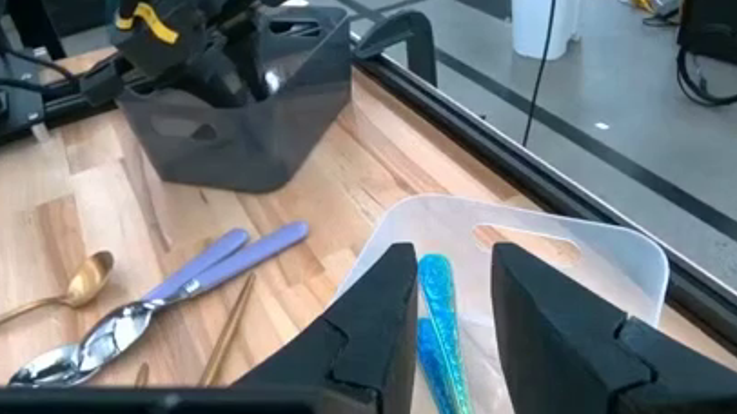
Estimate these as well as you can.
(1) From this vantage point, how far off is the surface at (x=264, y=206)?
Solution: 466 millimeters.
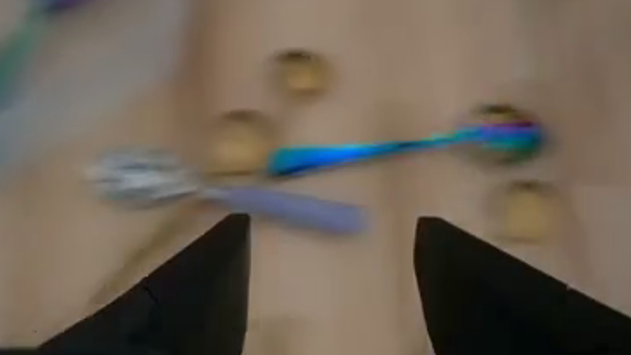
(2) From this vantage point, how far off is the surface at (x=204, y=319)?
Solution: 68 millimeters.
